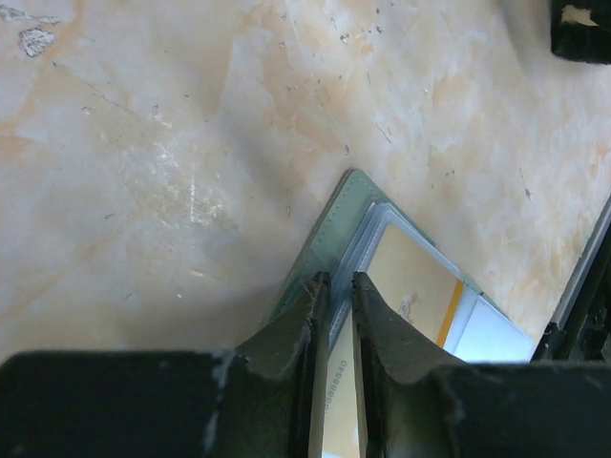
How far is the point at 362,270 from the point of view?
6.07 inches

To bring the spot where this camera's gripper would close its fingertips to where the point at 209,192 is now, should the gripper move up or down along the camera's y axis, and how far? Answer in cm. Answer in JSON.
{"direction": "up", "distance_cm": 3.1}

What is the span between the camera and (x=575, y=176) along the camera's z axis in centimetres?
28.1

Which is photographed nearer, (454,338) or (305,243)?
(305,243)

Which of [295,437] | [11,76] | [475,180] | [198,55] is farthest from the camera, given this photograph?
[475,180]

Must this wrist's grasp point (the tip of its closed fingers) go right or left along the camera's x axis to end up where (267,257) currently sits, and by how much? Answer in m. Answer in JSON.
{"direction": "left", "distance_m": 0.025}

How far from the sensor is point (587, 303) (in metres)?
0.275

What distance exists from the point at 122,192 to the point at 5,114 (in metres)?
0.031

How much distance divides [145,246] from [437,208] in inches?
5.19

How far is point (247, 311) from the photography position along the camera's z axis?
14.0 centimetres

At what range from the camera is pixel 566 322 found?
27.2 centimetres

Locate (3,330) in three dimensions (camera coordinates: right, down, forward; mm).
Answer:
(-72, 24, 104)

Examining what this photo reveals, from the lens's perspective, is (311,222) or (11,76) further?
(311,222)

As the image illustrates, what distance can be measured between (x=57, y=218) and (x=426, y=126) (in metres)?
0.149

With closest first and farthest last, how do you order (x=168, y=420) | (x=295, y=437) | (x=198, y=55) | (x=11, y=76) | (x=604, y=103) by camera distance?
(x=168, y=420) < (x=295, y=437) < (x=11, y=76) < (x=198, y=55) < (x=604, y=103)

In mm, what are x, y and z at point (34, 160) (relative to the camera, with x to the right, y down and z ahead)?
(-67, -17, 107)

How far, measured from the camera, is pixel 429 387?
38 millimetres

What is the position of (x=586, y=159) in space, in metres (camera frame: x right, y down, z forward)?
(0.211, -0.052, 0.292)

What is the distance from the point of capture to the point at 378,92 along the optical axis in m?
0.171

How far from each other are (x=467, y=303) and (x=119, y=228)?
0.149 meters

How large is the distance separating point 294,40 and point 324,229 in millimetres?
69

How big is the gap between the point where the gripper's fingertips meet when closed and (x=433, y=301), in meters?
0.051

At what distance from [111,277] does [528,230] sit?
0.755ft

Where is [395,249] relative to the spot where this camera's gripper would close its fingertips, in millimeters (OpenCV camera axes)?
(24, -11, 13)

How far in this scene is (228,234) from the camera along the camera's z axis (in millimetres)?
135

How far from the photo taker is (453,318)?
182 millimetres

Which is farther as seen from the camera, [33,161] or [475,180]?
[475,180]
